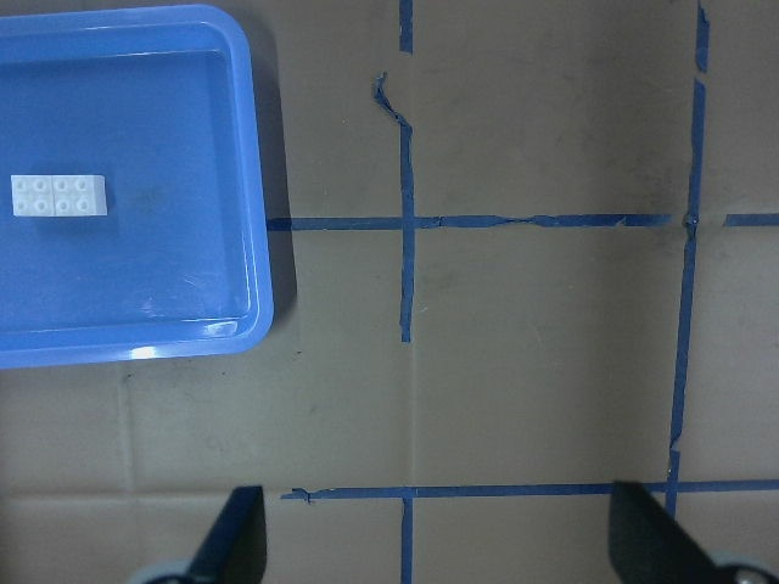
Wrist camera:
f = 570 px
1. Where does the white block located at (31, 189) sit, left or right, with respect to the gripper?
left
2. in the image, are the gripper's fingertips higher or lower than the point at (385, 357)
lower
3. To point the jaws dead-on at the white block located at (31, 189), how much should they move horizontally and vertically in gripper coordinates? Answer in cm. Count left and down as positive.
[29.6, -10.6]
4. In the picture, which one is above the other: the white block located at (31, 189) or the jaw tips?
the white block located at (31, 189)
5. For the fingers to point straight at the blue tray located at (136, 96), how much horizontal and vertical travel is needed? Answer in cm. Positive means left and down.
[21.6, -18.0]
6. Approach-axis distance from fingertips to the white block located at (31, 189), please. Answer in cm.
29.4
